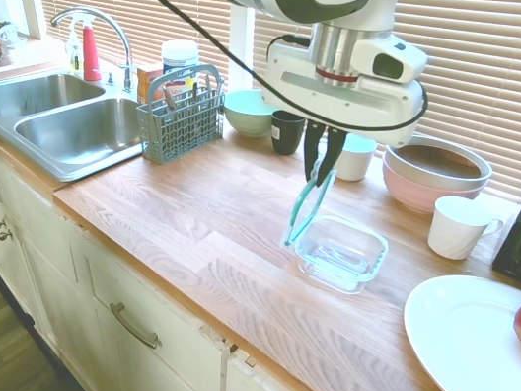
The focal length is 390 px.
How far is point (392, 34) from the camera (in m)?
0.422
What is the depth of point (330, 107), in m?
0.482
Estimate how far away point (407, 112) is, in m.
0.422
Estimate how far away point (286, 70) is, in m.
0.504
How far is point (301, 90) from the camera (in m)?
0.498
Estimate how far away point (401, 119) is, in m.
0.433
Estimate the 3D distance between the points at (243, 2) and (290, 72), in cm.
11.2
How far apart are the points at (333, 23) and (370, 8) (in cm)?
4.0
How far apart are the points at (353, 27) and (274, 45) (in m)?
0.124
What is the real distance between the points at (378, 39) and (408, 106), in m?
0.078
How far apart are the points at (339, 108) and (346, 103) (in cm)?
1.1
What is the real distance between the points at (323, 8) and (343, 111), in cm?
15.1
